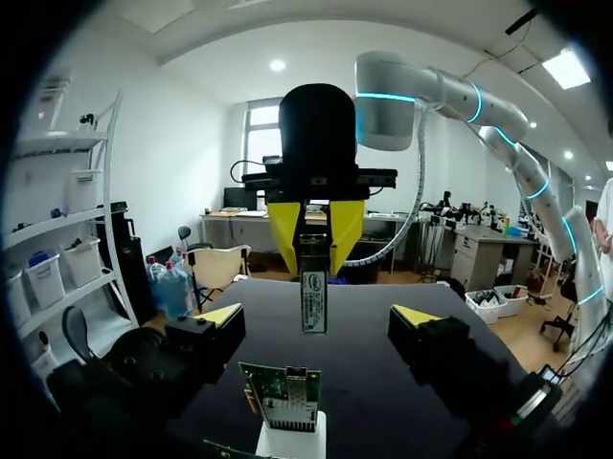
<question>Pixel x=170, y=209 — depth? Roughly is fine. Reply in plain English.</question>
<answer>About 1.9 metres from the camera.</answer>
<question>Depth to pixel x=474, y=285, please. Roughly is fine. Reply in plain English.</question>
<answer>1.4 metres or so.</answer>
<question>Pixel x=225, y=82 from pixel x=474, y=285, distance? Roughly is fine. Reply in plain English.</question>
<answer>The distance is about 3.7 metres.</answer>
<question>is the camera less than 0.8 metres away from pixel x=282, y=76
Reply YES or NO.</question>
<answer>NO.</answer>
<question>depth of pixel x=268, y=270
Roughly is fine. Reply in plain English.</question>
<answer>2.7 metres from the camera.</answer>
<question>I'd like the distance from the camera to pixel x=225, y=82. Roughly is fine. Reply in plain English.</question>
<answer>Close to 1.9 metres.</answer>
